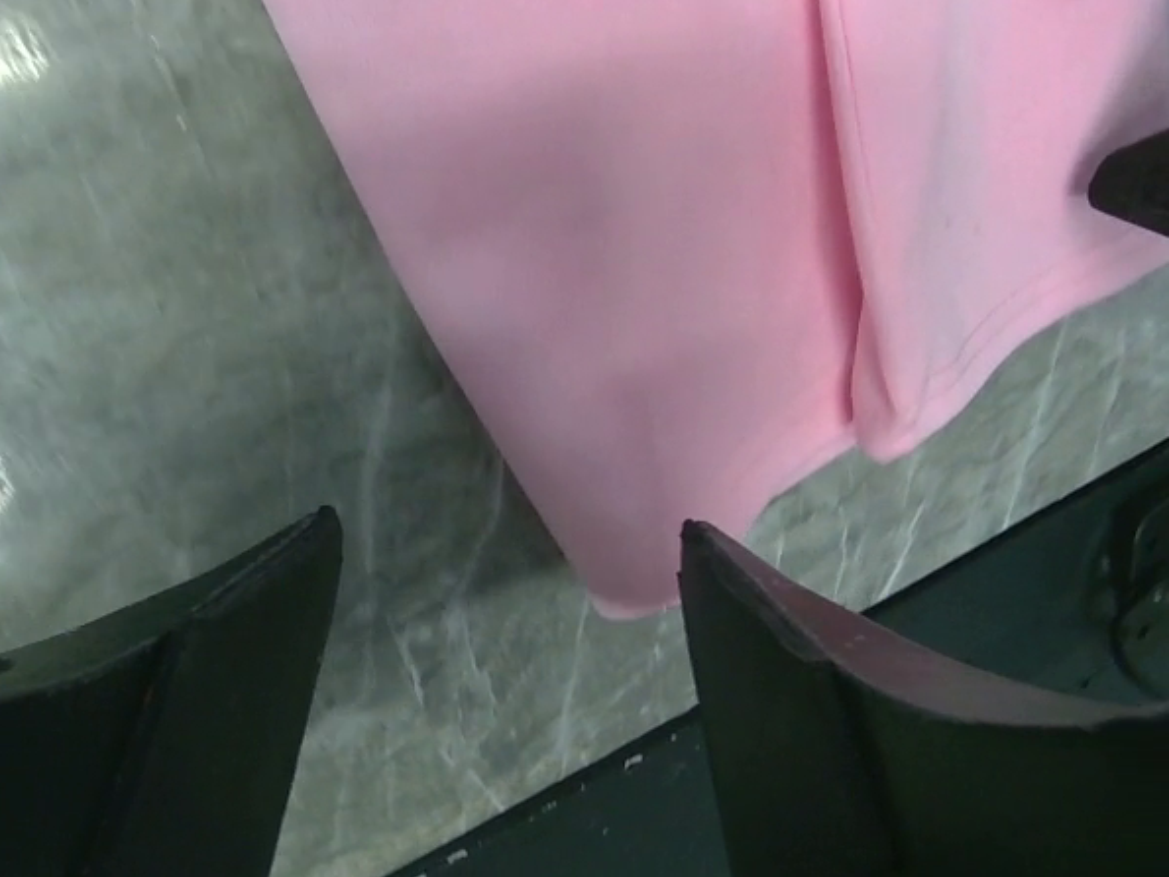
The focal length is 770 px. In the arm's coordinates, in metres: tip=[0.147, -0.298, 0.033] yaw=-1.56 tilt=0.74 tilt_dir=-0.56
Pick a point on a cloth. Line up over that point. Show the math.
Cloth: at (722, 225)
Going straight down, the gripper lands at: (468, 498)
Error right in the picture ≈ 0.059 m
Error up in the picture ≈ 0.057 m
Picture right, in the arm's axes = (cos(yaw), sin(yaw)) = (cos(-1.56), sin(-1.56)) = (0.011, -1.000)
Picture up, in the arm's axes = (-sin(yaw), cos(yaw)) = (1.000, 0.011)
Move = error right × picture right + error up × picture up = 0.059 × (0.011, -1.000) + 0.057 × (1.000, 0.011) = (0.058, -0.058) m
Goal = tip + move = (0.147, -0.298) + (0.058, -0.058) = (0.205, -0.356) m
Length of the move = √(0.058² + (-0.058)²) = 0.082 m
Lined up already (within 0.02 m)? 0.082 ≥ 0.02, so no
